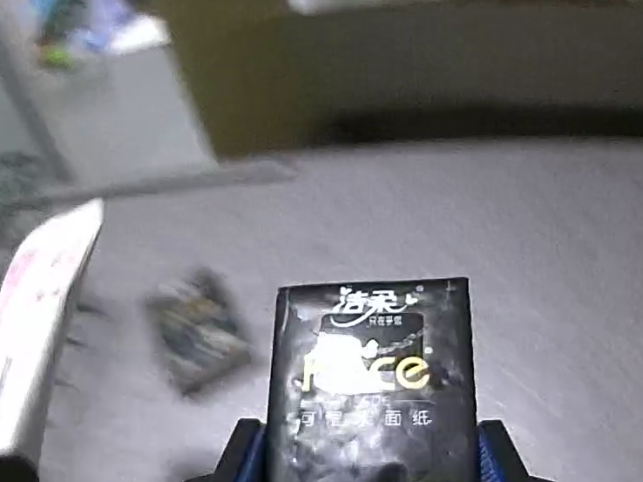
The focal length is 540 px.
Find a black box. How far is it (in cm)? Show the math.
Pixel: (374, 423)
Endpoints: (268, 410), (475, 407)
Size in pixels = sqrt((475 - 268)^2 + (410 - 407)^2) = 207 px
Actual size ≈ 4.6 cm
Depth = focal length * actual size / size in pixels = 540 * 4.6 / 207 = 12.0 cm
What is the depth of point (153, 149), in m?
1.025
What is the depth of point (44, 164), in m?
1.062
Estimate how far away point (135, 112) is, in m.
0.956
